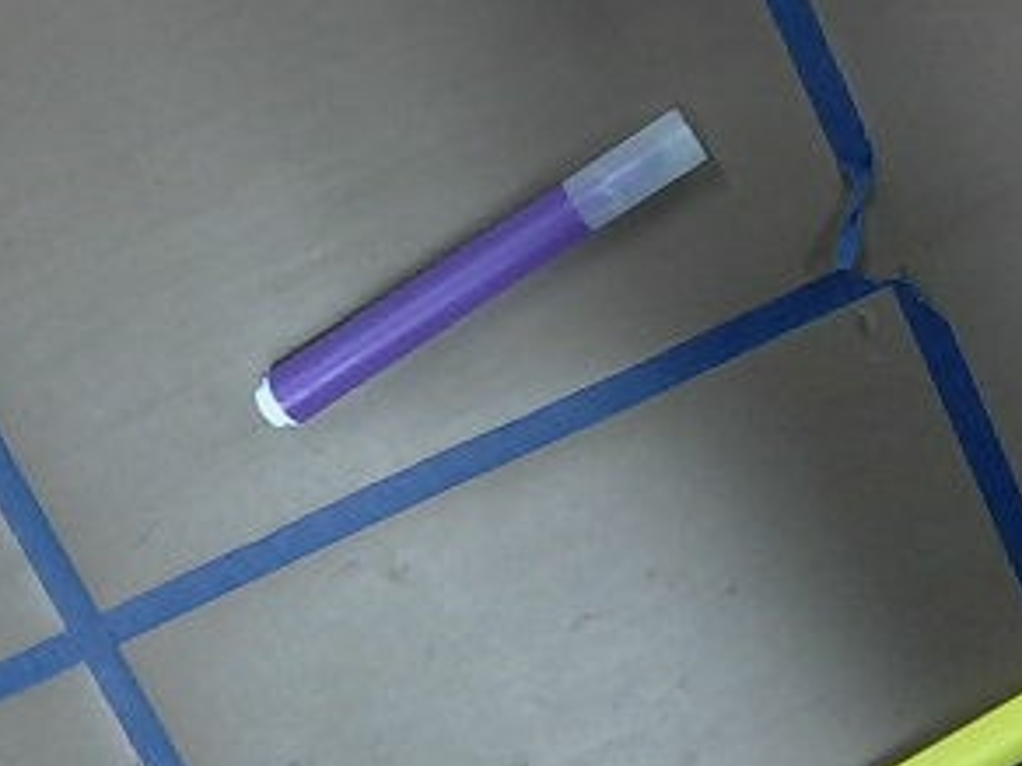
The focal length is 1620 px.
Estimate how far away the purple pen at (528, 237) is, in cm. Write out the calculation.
True size ≈ 13.3 cm
Edge pixels: (261, 412), (692, 131)
Size in the image = √((692 - 261)² + (412 - 131)²) = 515 px
Distance from the camera = focal length · true size / size in the image = 1620 · 13.3 / 515 = 41.8 cm
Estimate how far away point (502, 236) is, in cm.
41.6
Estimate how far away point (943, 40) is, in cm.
41.9
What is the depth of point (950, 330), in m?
0.433
